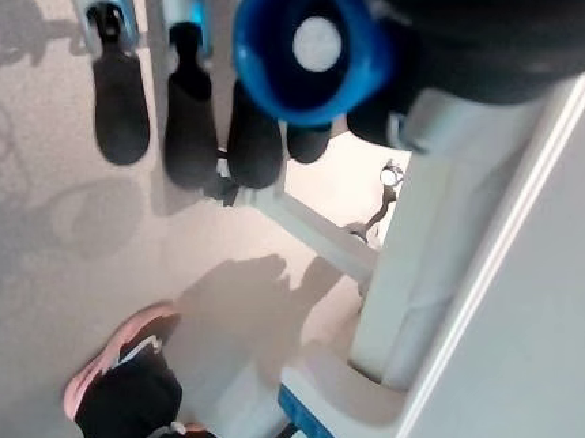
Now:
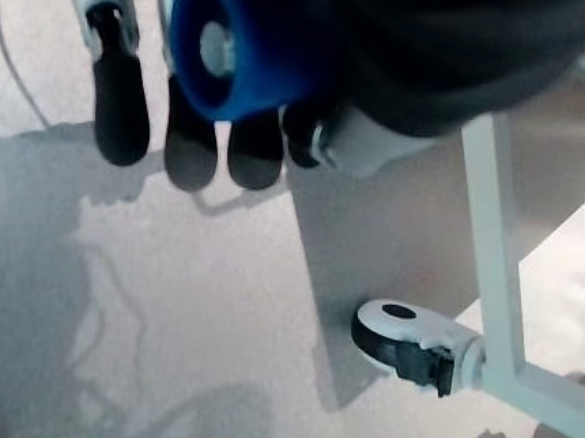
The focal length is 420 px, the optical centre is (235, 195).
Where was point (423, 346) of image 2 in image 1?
[223, 175]
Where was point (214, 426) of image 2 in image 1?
[65, 213]
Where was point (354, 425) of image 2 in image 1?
[178, 229]
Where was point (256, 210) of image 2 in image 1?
hidden
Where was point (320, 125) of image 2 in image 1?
on the gripper
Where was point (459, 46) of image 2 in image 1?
on the gripper
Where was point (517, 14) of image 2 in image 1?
on the gripper
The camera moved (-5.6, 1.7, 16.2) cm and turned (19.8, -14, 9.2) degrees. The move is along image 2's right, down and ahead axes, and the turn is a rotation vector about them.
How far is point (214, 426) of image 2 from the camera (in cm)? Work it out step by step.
In image 1: (65, 213)
Lens distortion: small
Corrected for the turn = (65, 213) rotated by (-19.8, 14, -9.2) degrees = (184, 381)
Disparity in y = 381 - 426 = -45 px
Pixels from centre = 381 - 195 = 186 px
Depth = (focal length × move down - pixels from centre × move ahead) / disparity = (420 × 1.7 - 186 × 16.2) / (-45) = (714 - 3013.2) / (-45) = -2299.2 / (-45) = 51.1 cm
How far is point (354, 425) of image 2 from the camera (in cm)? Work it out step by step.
In image 1: (178, 229)
Lens distortion: small
Corrected for the turn = (178, 229) rotated by (-19.8, 14, -9.2) degrees = (301, 387)
Disparity in x = 301 - 354 = -53 px
Pixels from centre = 301 - 235 = 66 px
Depth = (focal length × move right - pixels from centre × move ahead) / disparity = (420 × (-5.6) - 66 × 16.2) / (-53) = (-2352 - 1069.2) / (-53) = -3421.2 / (-53) = 64.6 cm
